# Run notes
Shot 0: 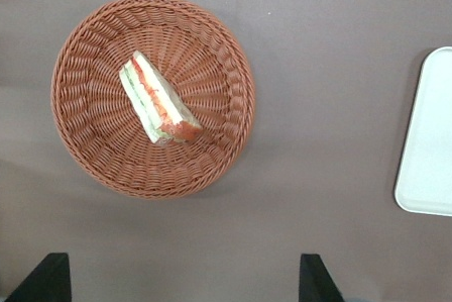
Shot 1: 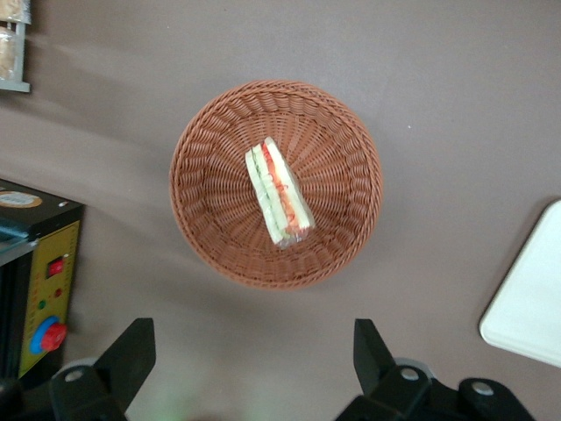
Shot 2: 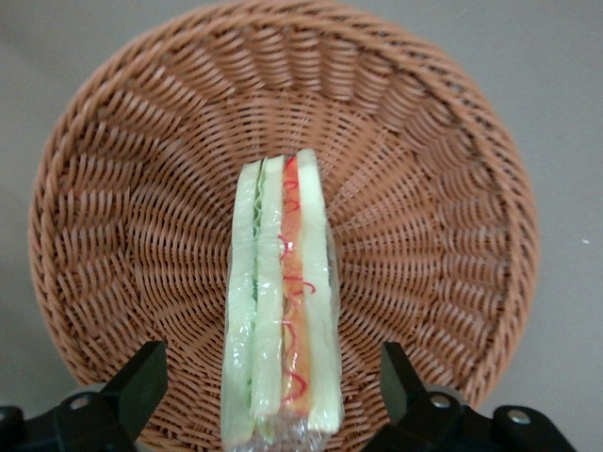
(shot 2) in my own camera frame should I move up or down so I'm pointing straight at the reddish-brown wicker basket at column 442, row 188 up
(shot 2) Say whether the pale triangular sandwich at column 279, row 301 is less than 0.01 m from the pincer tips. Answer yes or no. no
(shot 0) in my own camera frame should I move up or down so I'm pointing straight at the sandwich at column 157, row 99 up
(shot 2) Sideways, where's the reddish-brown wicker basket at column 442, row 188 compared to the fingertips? 0.100 m right
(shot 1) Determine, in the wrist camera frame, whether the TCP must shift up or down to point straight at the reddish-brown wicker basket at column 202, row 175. up
